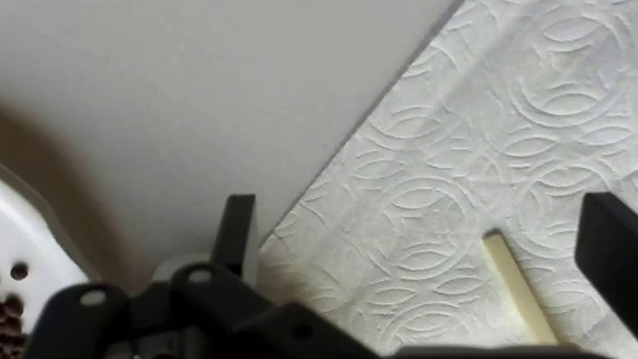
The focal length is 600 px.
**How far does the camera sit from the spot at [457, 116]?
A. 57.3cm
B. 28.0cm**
B

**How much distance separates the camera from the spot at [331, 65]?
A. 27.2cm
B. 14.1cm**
A

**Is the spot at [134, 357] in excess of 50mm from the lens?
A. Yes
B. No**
A

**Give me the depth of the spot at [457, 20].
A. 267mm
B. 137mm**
A

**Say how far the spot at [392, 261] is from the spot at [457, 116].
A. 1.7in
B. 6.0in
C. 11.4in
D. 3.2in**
D

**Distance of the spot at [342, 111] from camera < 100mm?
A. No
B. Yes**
A

